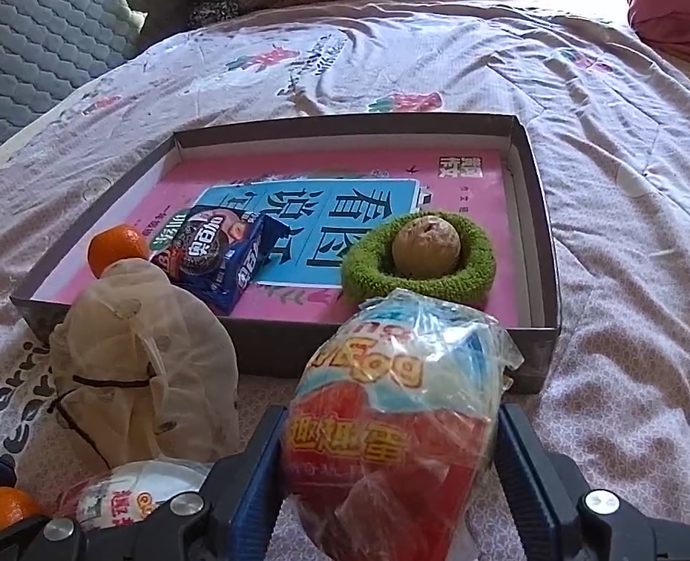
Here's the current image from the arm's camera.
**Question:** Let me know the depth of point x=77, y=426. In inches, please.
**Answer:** About 5.4 in from the camera.

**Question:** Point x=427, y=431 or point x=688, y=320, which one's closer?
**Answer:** It looks like point x=427, y=431 is nearer.

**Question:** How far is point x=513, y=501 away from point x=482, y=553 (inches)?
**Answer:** 2.3 in

